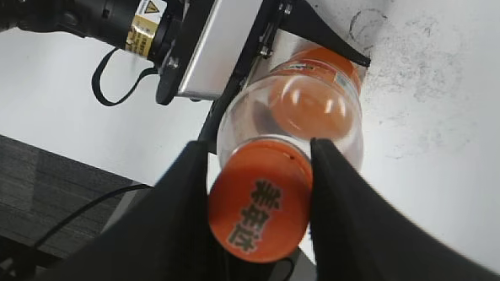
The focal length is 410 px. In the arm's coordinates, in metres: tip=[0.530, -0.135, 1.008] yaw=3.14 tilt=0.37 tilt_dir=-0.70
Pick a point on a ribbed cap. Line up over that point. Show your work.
Ribbed cap: pixel (260, 214)
Spot straight below the gripper: (260, 173)
Offset right in the picture ≈ 0.005 m
Offset up in the picture ≈ -0.004 m
Picture right, in the arm's axes = (cos(yaw), sin(yaw)) = (cos(3.14), sin(3.14)) = (-1.000, 0.002)
Picture up, in the arm's axes = (-sin(yaw), cos(yaw)) = (-0.002, -1.000)
Move = offset right · picture right + offset up · picture up = 0.005 · (-1.000, 0.002) + (-0.004) · (-0.002, -1.000) = (-0.005, 0.004) m
Target = tip + move = (0.530, -0.135) + (-0.005, 0.004) = (0.525, -0.131) m
Length of the move = √((-0.005)² + 0.004²) = 0.006 m
Already lined up (within 0.02 m)? 0.006 < 0.02, so yes
